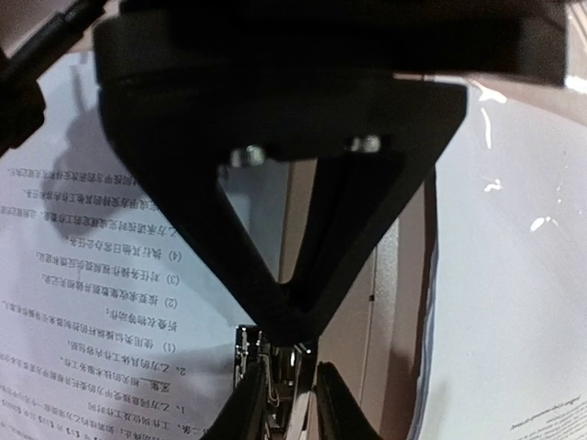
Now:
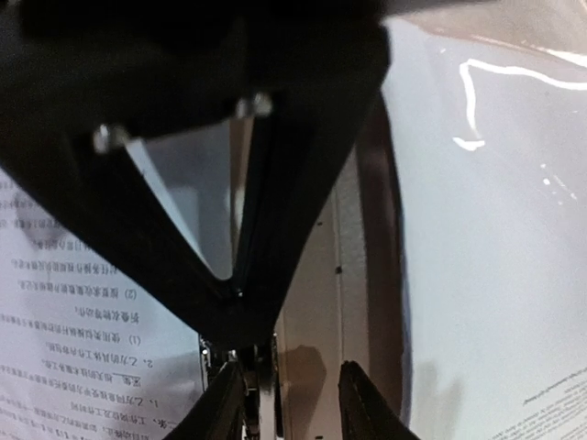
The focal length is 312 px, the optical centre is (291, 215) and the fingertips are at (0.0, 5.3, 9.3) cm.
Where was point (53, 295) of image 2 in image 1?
[83, 295]
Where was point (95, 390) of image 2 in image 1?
[118, 392]
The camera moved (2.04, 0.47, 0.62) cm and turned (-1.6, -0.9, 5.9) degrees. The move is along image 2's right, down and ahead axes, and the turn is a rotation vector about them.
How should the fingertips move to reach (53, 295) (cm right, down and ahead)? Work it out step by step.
Match in image 1: (83, 295)
Lens distortion: too large to triangulate
Depth by eye ≈ 10.6 cm
Right of the camera ≈ -10.4 cm
Down from the camera ≈ 3.5 cm
From the fingertips = (right, down, depth) - fingertips = (-10.4, 3.5, 10.6) - (0.0, 5.3, 9.3) = (-10.4, -1.8, 1.3) cm
Between the fingers? no
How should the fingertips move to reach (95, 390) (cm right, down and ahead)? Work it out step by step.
Match in image 1: (118, 392)
Lens distortion: too large to triangulate
Depth by eye ≈ 10.3 cm
Right of the camera ≈ -8.5 cm
Down from the camera ≈ 7.6 cm
From the fingertips = (right, down, depth) - fingertips = (-8.5, 7.6, 10.3) - (0.0, 5.3, 9.3) = (-8.5, 2.3, 1.0) cm
Between the fingers? no
